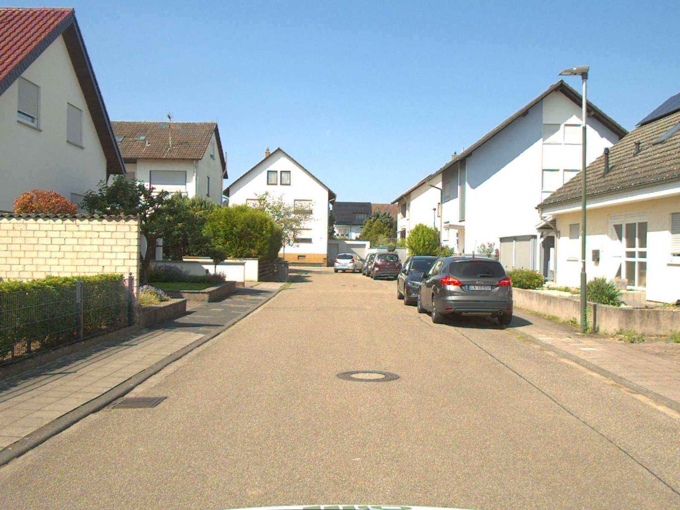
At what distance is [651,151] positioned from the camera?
21320mm

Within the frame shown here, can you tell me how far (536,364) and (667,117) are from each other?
59.7 ft

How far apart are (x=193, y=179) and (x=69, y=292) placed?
1418 inches

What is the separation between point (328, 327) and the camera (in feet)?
47.3

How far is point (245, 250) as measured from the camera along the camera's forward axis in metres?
34.8

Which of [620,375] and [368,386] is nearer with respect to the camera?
[368,386]

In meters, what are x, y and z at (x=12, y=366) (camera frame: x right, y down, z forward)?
(-4.21, 1.36, 8.70)

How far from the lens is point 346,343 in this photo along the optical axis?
38.3 ft

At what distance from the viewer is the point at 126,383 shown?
8086 millimetres

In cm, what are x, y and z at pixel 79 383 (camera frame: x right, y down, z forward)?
(-304, 142, 793)

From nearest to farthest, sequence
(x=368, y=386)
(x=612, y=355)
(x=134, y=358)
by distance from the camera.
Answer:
(x=368, y=386)
(x=134, y=358)
(x=612, y=355)

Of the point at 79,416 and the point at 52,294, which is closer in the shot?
the point at 79,416

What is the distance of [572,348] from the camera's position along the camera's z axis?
1172 centimetres

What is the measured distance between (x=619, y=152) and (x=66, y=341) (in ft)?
69.2

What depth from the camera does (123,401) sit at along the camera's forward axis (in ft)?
24.1

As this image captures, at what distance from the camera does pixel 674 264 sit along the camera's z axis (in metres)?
18.1

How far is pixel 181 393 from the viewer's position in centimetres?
765

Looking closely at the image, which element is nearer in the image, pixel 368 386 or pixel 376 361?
pixel 368 386

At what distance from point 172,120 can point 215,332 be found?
36.0m

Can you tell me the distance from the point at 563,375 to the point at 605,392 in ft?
3.72

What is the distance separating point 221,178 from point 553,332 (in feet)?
144

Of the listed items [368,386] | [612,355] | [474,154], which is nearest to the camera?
[368,386]

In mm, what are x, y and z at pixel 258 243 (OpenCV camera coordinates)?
(-4166, -552, 34736)
